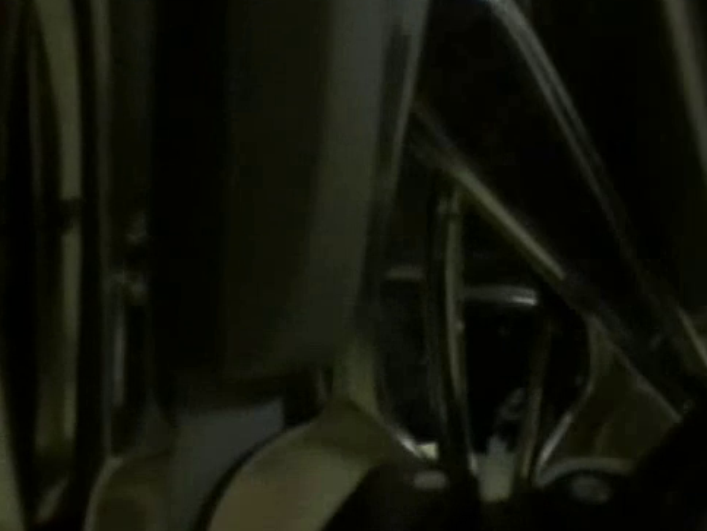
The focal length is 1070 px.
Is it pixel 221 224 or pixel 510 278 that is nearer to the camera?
pixel 221 224

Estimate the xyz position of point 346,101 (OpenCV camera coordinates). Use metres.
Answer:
(0.000, -0.017, 0.115)

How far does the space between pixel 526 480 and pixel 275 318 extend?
0.155 ft

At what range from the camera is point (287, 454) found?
150 mm

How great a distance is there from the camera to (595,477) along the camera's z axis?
0.410 ft

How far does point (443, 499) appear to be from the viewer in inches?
4.70

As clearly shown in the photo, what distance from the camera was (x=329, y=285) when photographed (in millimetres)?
132

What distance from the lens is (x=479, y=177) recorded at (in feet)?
0.487

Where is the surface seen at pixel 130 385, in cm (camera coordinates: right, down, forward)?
(-2.7, 1.5, 14.3)

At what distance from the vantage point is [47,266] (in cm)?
13.5

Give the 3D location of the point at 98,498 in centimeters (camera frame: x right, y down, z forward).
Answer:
(-3.2, 3.0, 14.6)

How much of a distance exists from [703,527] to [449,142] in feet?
0.204

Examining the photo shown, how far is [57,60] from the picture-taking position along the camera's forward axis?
0.419ft

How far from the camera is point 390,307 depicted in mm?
150

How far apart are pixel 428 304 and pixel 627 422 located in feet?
0.120

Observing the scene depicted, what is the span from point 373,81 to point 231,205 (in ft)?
0.083

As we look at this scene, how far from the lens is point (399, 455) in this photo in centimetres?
15.0

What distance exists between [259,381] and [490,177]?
0.041 metres

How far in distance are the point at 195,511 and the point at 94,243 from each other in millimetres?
40
